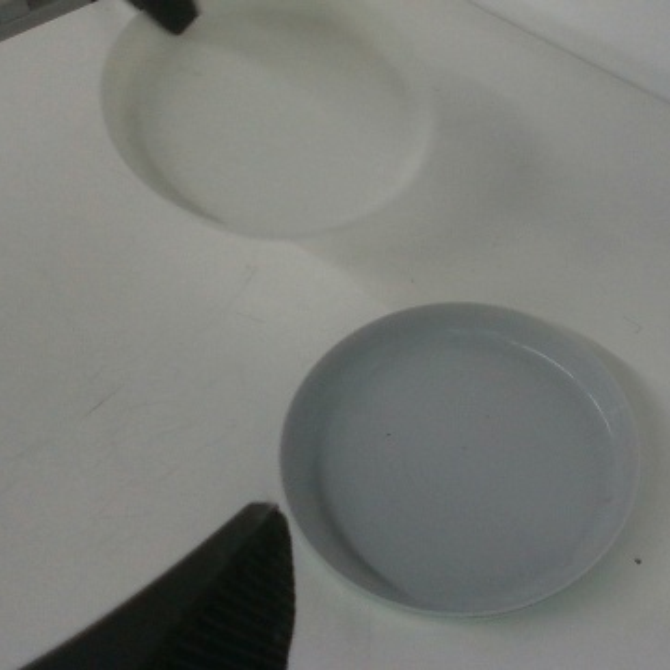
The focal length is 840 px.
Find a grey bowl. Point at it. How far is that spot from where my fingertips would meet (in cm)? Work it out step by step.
Where the fingertips would meet: pixel (514, 566), depth ≈ 11.9 cm
Grey bowl: pixel (460, 456), depth ≈ 44.2 cm
Ahead = object depth - fingertip depth = 44.2 - 11.9 = 32.3 cm
Right of the fingertips ≈ -0.8 cm
Down from the fingertips ≈ 3.0 cm
Distance = sqrt(ahead^2 + right^2 + down^2) = sqrt(32.3^2 + (-0.8)^2 + 3.0^2) = 32.4 cm
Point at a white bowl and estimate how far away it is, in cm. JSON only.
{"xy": [272, 120], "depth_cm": 54.2}
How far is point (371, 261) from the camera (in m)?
0.53
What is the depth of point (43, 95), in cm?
63.8
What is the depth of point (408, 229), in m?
0.55
